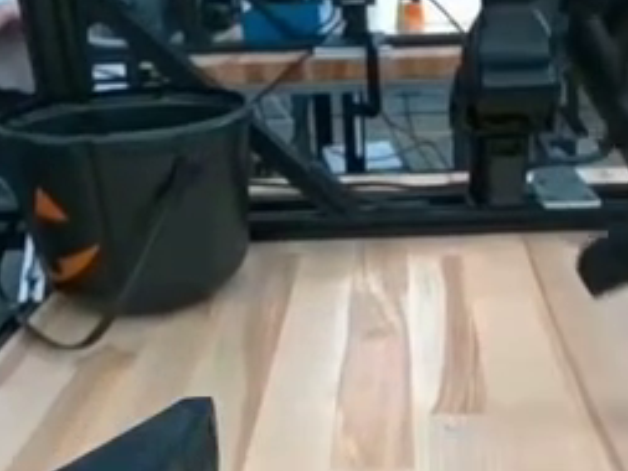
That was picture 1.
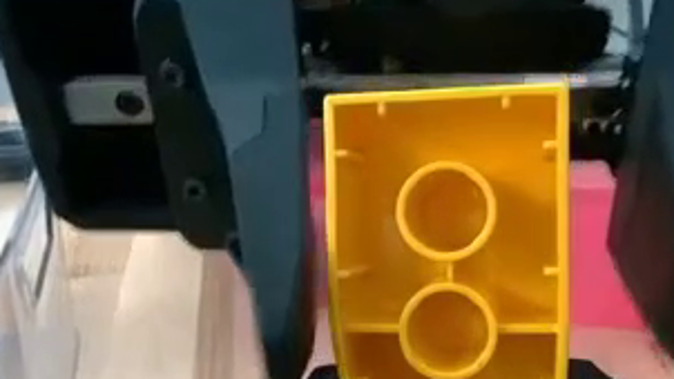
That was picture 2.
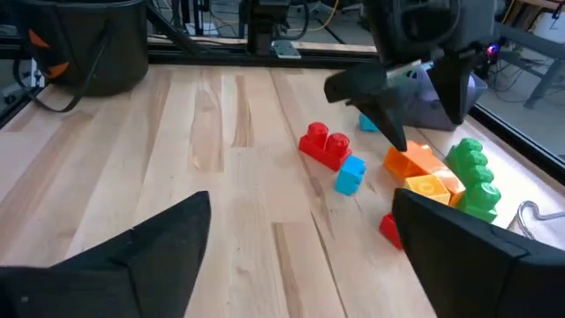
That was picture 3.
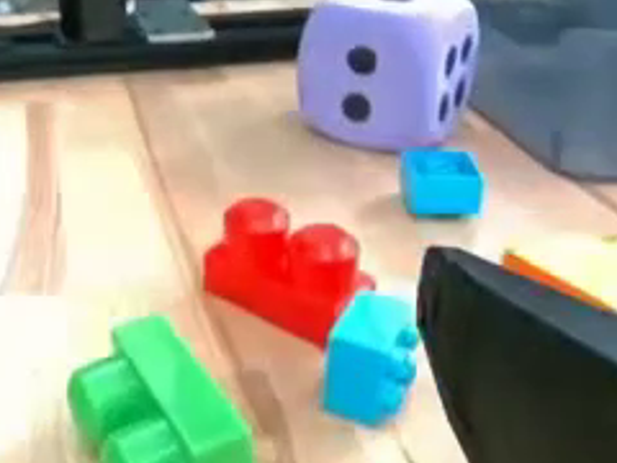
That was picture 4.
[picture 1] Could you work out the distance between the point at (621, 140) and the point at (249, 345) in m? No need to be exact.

0.27

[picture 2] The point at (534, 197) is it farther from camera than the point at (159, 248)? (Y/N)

N

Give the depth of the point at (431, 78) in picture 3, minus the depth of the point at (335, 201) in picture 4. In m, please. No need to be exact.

-0.11

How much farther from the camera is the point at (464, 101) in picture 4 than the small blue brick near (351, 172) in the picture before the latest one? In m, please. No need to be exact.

0.20

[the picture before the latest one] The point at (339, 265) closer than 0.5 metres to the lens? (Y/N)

Y

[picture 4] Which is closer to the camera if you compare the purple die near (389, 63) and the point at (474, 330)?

point at (474, 330)

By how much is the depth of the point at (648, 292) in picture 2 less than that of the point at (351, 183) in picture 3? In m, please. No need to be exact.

0.21

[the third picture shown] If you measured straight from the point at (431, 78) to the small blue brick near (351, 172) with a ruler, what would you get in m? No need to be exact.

0.15

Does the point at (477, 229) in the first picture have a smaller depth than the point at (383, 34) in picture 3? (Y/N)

N

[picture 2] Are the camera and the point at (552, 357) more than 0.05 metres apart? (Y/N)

Y

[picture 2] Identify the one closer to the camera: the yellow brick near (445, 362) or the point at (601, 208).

yellow brick near (445, 362)

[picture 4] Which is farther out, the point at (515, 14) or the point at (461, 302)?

point at (515, 14)

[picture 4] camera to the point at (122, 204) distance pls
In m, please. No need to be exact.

0.43

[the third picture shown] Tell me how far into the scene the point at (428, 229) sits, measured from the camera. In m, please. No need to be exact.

0.08

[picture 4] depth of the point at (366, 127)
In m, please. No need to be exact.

0.50

